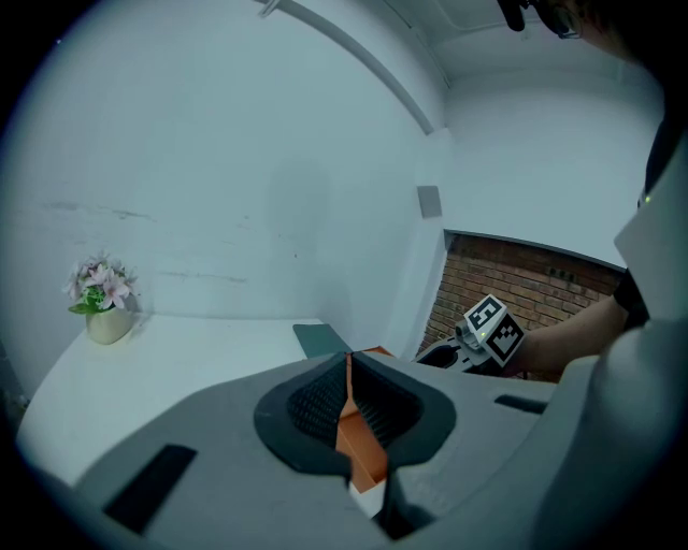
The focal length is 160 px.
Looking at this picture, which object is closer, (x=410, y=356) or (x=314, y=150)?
(x=314, y=150)

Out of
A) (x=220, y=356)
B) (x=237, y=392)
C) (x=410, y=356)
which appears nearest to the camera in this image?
(x=237, y=392)

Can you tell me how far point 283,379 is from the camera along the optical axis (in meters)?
0.064

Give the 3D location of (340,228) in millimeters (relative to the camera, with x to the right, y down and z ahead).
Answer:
(-23, -202, 690)

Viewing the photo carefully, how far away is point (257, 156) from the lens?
0.421 m

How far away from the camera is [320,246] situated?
65.3 cm

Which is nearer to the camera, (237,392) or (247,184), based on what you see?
(237,392)

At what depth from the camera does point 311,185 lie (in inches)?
22.09

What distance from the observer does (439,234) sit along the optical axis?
100.9cm

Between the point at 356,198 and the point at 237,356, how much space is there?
74.0 centimetres

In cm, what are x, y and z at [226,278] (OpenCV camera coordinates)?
(-39.1, 1.4, 46.3)

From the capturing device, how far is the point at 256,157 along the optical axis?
0.420 meters

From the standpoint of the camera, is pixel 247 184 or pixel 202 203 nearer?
pixel 202 203

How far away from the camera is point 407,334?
3.549 feet

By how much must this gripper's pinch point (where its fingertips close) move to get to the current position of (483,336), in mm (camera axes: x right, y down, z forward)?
(196, 39, 79)

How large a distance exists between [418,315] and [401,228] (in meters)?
0.620

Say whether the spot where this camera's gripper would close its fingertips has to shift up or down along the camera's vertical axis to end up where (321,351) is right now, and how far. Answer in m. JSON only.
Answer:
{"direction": "down", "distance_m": 0.184}

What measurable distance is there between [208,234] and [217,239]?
0.107 ft

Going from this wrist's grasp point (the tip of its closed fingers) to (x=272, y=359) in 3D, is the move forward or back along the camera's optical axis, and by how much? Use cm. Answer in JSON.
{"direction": "forward", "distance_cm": 27.5}

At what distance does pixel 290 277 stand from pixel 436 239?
3.166 ft

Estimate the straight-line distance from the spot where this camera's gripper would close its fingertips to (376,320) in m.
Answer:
0.968

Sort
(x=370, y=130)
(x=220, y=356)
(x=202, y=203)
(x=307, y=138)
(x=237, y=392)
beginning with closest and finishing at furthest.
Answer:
(x=237, y=392) → (x=220, y=356) → (x=202, y=203) → (x=307, y=138) → (x=370, y=130)

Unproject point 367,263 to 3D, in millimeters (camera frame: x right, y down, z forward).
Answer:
(113, -57, 842)

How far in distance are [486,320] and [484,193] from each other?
42.73 inches

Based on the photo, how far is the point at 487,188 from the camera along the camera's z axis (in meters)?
0.782

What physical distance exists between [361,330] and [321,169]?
867mm

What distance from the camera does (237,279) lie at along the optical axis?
48.6 cm
